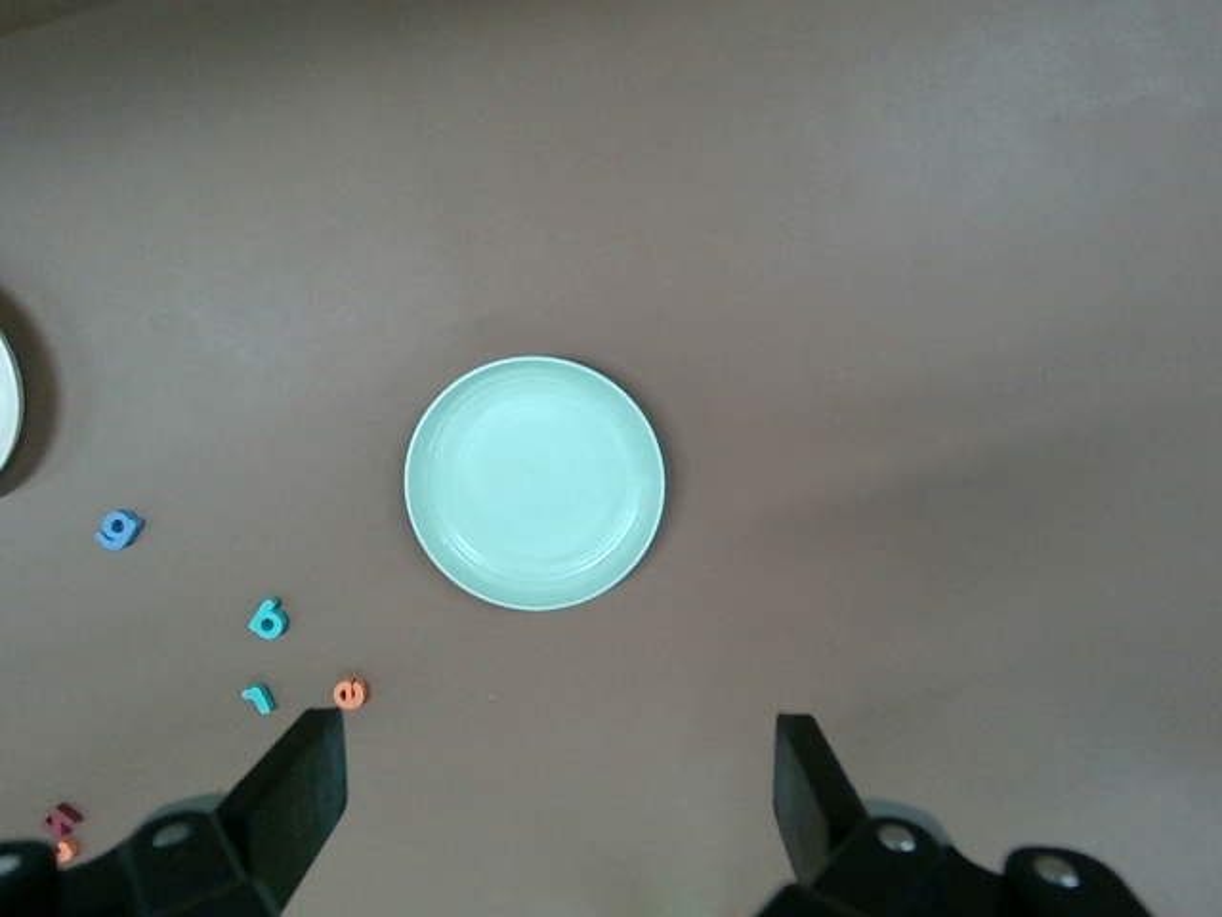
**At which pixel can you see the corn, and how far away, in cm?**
I can't see the corn here.

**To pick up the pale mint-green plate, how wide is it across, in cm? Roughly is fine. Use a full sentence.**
Edge to edge, the pale mint-green plate spans 20 cm.

